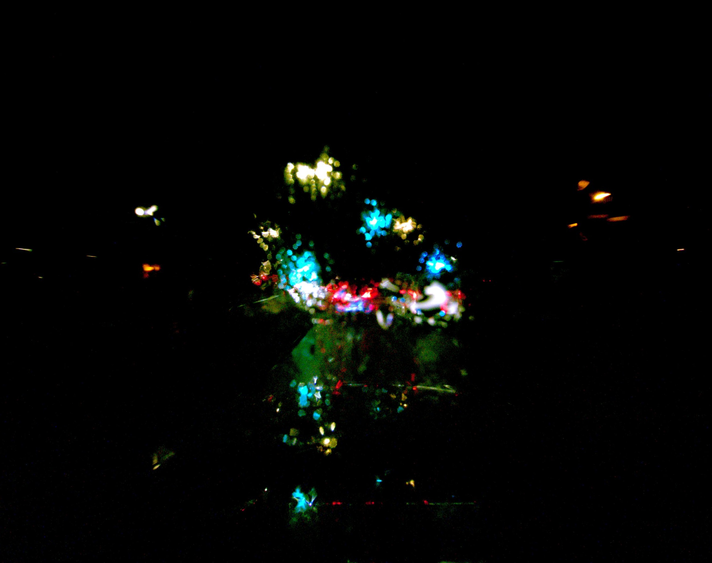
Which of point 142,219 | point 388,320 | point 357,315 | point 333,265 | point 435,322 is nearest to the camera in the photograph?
point 435,322

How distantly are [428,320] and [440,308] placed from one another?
1.74 ft

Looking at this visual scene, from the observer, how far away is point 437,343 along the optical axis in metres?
8.25

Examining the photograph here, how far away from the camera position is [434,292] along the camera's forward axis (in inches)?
331

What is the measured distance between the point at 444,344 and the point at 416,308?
1.39 meters

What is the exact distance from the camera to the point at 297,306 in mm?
18378

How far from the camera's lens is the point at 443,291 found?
8.43m

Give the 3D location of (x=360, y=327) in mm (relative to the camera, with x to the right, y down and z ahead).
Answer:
(-8, 1815, 10218)

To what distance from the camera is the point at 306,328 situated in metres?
8.95

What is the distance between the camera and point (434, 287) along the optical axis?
8.53 metres

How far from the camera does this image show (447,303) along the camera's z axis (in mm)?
8391

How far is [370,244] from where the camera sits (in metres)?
58.0

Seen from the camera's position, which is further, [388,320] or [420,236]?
[420,236]

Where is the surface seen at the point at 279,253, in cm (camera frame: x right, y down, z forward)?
(-985, -317, 3233)

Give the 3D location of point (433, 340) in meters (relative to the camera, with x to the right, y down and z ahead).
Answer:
(2.23, 1.84, 8.21)

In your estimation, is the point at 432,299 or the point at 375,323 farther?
the point at 375,323

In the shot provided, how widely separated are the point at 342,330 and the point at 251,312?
701cm

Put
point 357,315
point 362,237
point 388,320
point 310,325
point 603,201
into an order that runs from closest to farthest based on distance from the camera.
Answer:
point 310,325, point 357,315, point 388,320, point 603,201, point 362,237

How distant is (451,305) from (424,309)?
2.96ft

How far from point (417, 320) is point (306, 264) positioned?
9421 mm

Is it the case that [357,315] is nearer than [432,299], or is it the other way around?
[432,299]

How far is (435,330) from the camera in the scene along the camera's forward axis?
837 cm

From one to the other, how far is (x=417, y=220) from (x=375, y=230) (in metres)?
2.80
